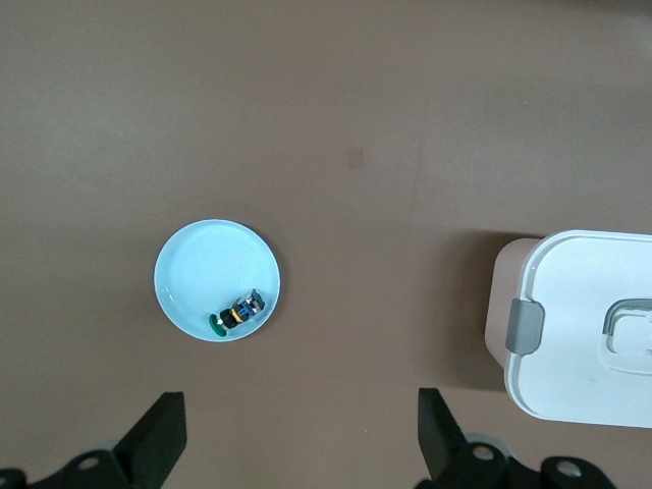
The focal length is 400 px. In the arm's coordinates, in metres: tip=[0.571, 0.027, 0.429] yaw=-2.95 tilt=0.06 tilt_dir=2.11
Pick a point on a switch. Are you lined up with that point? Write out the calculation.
Switch: pixel (237, 311)
Where the gripper would land: (316, 249)
Error right in the image ≈ -0.116 m
Error up in the image ≈ -0.081 m
Image right, in the arm's axes = (cos(yaw), sin(yaw)) = (cos(-2.95), sin(-2.95)) = (-0.982, -0.190)
Image up, in the arm's axes = (-sin(yaw), cos(yaw)) = (0.190, -0.982)
Move = error right × image right + error up × image up = -0.116 × (-0.982, -0.190) + (-0.081) × (0.190, -0.982) = (0.099, 0.102) m
Goal = tip + move = (0.571, 0.027) + (0.099, 0.102) = (0.670, 0.129) m
Distance to move = √(0.099² + 0.102²) = 0.142 m
Lined up (within 0.02 m)? 0.142 ≥ 0.02, so no
